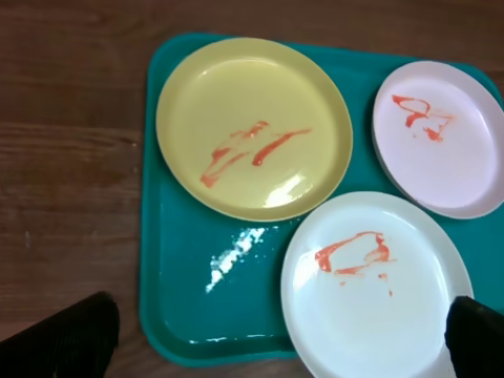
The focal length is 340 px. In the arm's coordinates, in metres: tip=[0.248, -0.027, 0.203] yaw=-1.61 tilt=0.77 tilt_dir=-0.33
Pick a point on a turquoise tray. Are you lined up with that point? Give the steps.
Turquoise tray: pixel (171, 294)
Spot straight below the gripper: (217, 292)
Gap right in the image ≈ -0.038 m
Gap up in the image ≈ -0.001 m
Image right, in the arm's axes = (cos(yaw), sin(yaw)) = (cos(-1.61), sin(-1.61)) = (-0.039, -0.999)
Image up, in the arm's axes = (-sin(yaw), cos(yaw)) = (0.999, -0.039)
Move = gap right * image right + gap up * image up = -0.038 * (-0.039, -0.999) + (-0.001) * (0.999, -0.039) = (0.000, 0.038) m
Target = tip + move = (0.248, -0.027) + (0.000, 0.038) = (0.248, 0.011) m
Length of the move = sqrt(0.000^2 + 0.038^2) = 0.038 m
Lined up (within 0.02 m)? 0.038 >= 0.02, so no
